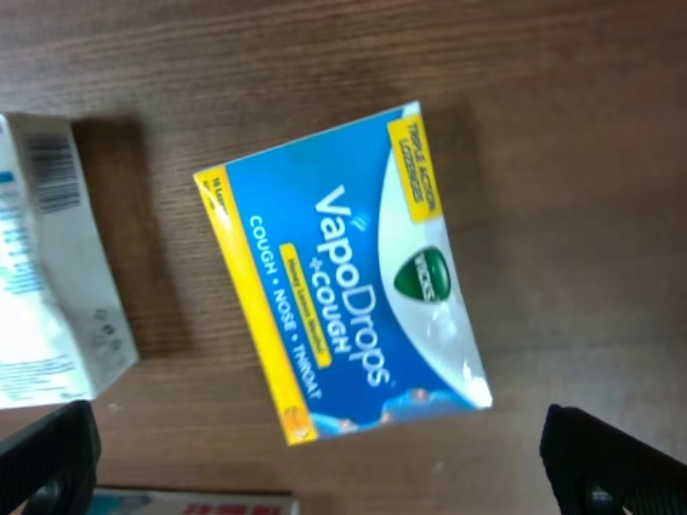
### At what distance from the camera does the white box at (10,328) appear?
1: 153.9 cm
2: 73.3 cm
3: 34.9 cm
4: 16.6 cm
4: 16.6 cm

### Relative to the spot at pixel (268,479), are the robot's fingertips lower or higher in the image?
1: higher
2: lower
1: higher

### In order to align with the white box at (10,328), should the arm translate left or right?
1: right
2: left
2: left

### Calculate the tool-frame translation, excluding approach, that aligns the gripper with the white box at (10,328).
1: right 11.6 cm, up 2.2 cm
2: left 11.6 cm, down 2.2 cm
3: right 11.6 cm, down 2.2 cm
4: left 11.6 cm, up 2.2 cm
2: left 11.6 cm, down 2.2 cm

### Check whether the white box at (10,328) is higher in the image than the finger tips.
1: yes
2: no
1: yes

